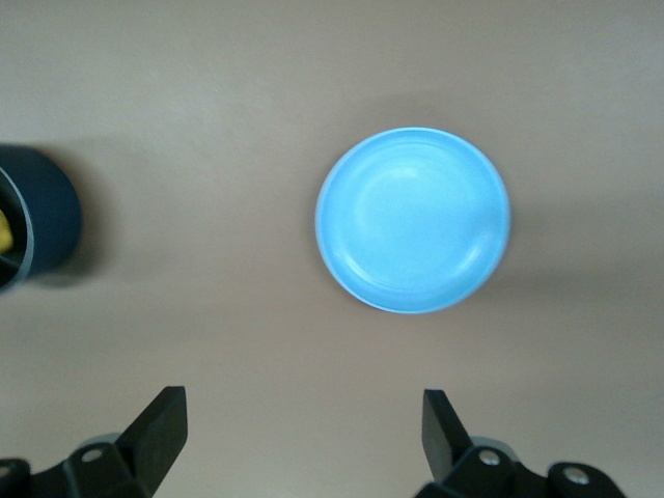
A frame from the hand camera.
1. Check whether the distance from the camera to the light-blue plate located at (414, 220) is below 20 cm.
nope
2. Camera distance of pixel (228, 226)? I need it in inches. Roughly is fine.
I'd say 19 in.
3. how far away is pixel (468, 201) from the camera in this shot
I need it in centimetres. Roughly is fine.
Pixel (468, 201) sits about 43 cm away.
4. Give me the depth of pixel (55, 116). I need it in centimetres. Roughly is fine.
Maybe 46 cm.
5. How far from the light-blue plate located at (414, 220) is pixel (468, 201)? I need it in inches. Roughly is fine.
About 2 in, straight-line.
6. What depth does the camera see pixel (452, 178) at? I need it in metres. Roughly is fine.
About 0.42 m.
